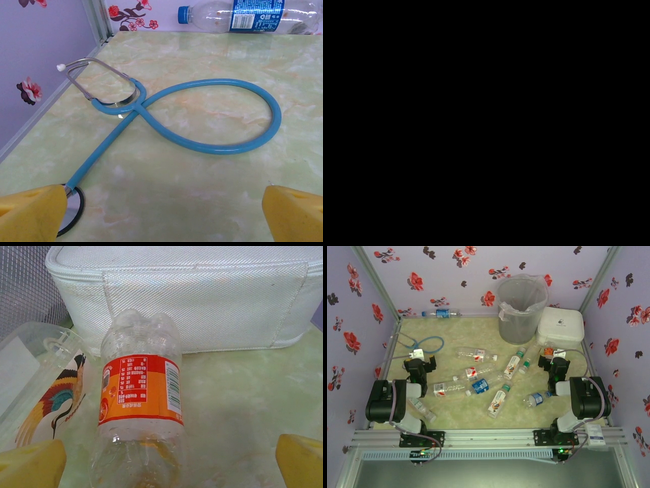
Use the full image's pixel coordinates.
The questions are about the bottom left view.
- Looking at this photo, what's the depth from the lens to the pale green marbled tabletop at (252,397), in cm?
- Approx. 18.6 cm.
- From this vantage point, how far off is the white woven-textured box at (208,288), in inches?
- Approx. 6.5 in.
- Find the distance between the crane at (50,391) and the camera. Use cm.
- Approx. 13.3 cm.
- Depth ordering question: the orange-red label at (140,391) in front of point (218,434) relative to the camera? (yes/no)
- Yes.
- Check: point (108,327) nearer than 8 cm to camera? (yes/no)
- No.
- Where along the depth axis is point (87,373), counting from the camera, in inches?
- Approx. 6.5 in.
